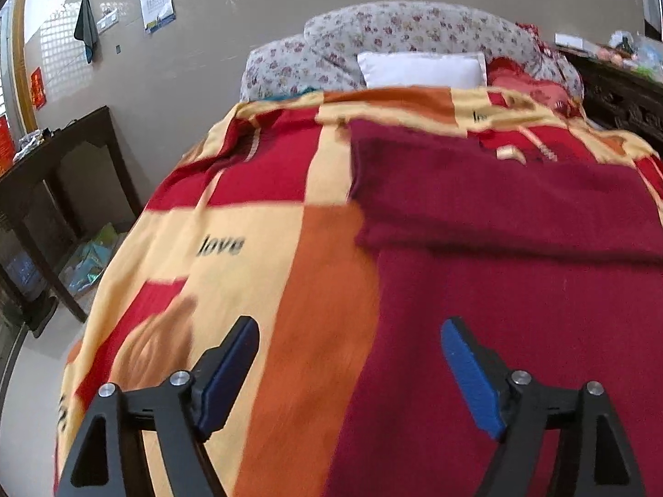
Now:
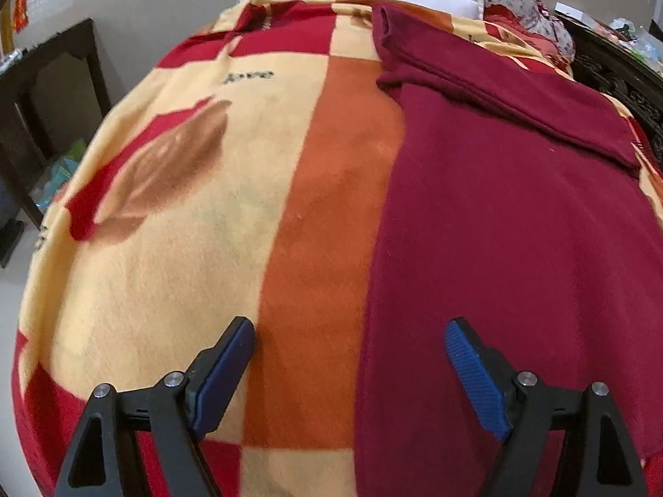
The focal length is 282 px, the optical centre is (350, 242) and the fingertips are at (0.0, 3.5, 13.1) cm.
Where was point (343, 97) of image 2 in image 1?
[313, 277]
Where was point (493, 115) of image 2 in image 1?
[490, 256]
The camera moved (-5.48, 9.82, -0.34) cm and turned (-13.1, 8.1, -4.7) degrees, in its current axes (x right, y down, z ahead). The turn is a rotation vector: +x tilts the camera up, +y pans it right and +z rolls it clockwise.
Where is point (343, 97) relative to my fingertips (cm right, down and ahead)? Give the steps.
Same point in image 1: (313, 277)
Lens distortion: too large to triangulate
Depth by eye ≈ 21.8 cm
Right of the camera ≈ -0.6 cm
Down from the camera ≈ -12.4 cm
Offset = (right, down, depth) − fingertips = (-0.6, -12.4, 21.8) − (0.0, 3.5, 13.1) = (-0.6, -15.9, 8.7) cm
If I closed now, would that point be between the fingertips? no
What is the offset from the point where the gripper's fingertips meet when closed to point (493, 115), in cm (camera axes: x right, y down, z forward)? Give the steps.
Same point in image 1: (490, 256)
Lens distortion: too large to triangulate
Depth by eye ≈ 23.3 cm
Right of the camera ≈ 14.1 cm
Down from the camera ≈ -12.6 cm
Offset = (right, down, depth) − fingertips = (14.1, -12.6, 23.3) − (0.0, 3.5, 13.1) = (14.1, -16.1, 10.2) cm
If I closed now, would that point be between the fingertips? no
